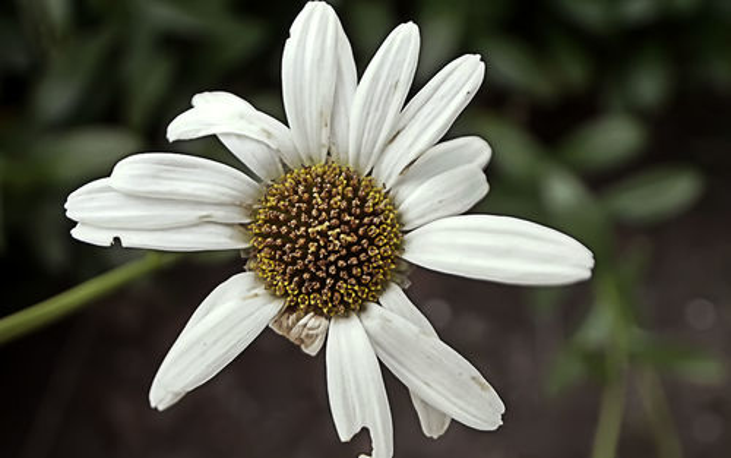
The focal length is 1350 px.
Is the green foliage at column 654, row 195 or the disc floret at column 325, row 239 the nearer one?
disc floret
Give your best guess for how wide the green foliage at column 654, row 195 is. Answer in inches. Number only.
0.4
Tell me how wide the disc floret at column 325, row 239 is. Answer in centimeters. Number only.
2.2
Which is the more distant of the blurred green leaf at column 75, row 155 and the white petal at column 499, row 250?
blurred green leaf
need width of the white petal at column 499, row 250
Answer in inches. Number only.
0.3
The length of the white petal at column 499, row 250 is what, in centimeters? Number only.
2.5
